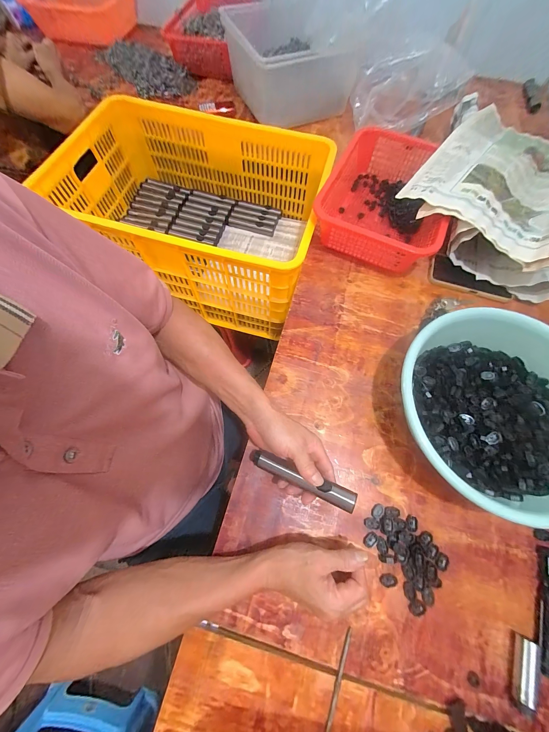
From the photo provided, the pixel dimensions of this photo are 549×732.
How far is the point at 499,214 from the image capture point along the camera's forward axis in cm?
48.0

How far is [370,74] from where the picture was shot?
705mm

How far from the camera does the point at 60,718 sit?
637 mm

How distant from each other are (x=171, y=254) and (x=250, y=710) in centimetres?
70.6

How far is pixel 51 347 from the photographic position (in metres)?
0.193

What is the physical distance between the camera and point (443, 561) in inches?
14.44

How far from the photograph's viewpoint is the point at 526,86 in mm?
845

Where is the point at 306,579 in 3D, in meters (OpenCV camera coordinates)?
(0.038, 0.253, 0.308)

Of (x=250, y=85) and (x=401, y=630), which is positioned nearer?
(x=401, y=630)

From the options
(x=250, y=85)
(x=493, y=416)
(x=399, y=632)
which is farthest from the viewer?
(x=250, y=85)

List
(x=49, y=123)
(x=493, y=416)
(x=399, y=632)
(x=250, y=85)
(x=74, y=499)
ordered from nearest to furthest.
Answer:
(x=74, y=499), (x=399, y=632), (x=493, y=416), (x=49, y=123), (x=250, y=85)

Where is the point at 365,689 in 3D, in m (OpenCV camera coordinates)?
(0.115, 0.407, 0.326)

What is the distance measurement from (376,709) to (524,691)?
17.7 centimetres

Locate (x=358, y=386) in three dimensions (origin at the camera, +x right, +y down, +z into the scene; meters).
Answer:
(0.147, 0.036, 0.456)

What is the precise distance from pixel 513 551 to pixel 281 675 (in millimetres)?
363

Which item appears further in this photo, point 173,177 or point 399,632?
point 173,177

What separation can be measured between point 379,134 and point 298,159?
19.1 centimetres

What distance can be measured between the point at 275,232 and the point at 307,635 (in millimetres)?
877

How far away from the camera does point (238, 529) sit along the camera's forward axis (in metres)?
0.385

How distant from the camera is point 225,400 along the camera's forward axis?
381mm

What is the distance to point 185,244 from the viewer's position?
0.473 meters

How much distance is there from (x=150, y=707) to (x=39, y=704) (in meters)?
0.271

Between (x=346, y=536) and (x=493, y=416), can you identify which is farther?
(x=493, y=416)
